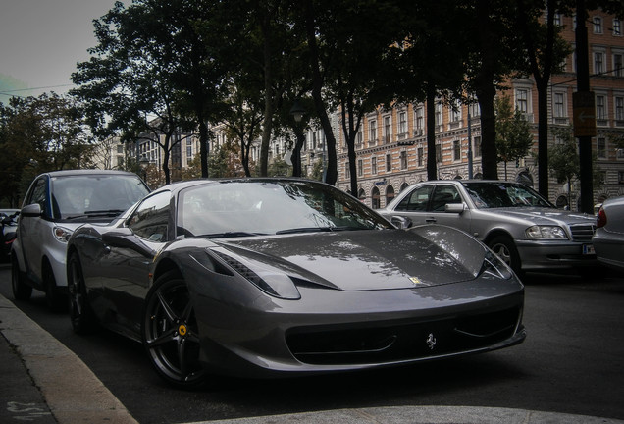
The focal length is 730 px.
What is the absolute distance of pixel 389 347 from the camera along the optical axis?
371 centimetres

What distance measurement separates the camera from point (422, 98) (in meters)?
25.9

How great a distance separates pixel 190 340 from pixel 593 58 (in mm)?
66269

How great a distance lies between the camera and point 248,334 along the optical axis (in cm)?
365

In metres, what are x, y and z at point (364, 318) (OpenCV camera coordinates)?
(0.26, 0.53, 3.62)

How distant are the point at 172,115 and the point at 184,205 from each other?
111 feet

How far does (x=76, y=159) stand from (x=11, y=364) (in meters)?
50.0

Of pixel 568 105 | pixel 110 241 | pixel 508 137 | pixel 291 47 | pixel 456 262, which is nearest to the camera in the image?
pixel 456 262

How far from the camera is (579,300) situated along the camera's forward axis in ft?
27.0

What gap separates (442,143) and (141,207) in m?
58.7

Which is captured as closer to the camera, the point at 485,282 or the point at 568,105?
the point at 485,282

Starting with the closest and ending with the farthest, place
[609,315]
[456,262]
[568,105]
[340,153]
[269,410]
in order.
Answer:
[269,410] < [456,262] < [609,315] < [568,105] < [340,153]

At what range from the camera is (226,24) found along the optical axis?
23.0 m

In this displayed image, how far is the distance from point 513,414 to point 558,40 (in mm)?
26115

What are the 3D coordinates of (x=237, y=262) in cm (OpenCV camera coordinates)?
(-40, 27, 393)

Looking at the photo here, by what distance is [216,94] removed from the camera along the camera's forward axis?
34594 millimetres

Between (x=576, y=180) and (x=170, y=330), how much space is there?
5516cm

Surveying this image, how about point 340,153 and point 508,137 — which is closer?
point 508,137

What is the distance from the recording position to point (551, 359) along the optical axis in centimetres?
486

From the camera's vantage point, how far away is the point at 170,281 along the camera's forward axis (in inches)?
168

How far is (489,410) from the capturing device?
3.37 m

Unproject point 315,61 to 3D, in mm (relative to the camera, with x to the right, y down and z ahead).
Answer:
(98, -4292, 20891)
